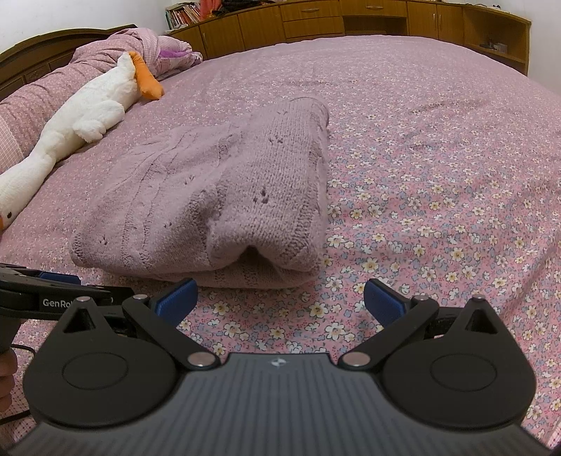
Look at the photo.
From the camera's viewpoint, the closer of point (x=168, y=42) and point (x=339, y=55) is point (x=339, y=55).
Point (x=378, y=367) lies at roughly fifty-five millimetres from the camera.
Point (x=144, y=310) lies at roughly seventy-four millimetres from the camera.
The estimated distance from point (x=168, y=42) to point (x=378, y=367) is one thousand seven hundred ninety-five millimetres.
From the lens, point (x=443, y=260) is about one hundred eighty-one millimetres away.
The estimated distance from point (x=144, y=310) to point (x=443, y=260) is two hundred six millimetres.
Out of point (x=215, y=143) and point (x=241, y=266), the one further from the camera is point (x=215, y=143).
